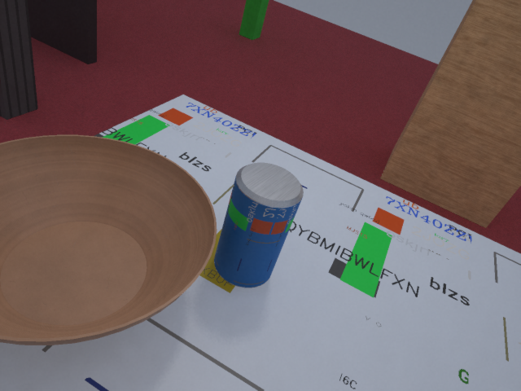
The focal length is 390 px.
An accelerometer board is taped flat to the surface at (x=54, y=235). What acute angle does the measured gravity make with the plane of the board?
90°
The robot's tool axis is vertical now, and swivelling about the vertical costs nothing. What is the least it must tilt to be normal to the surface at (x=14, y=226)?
44°
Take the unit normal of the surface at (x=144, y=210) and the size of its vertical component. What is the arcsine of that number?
43°
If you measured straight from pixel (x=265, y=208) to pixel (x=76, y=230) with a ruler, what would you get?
21.1 centimetres
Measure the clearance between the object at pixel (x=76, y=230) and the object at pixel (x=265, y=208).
1.3 centimetres
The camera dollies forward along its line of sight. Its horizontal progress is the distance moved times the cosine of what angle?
36°
